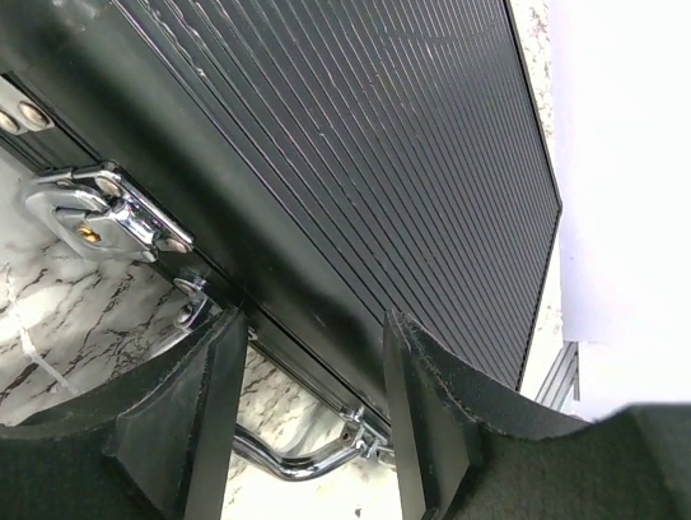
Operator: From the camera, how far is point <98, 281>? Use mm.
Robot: 151 millimetres
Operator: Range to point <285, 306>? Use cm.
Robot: 14.0 centimetres
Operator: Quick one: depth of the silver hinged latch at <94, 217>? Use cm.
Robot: 11.2 centimetres
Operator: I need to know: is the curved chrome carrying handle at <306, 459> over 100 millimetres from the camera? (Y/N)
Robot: Y
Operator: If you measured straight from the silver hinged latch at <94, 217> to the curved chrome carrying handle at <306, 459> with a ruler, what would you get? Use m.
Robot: 0.152 metres
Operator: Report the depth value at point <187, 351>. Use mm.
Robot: 105 millimetres
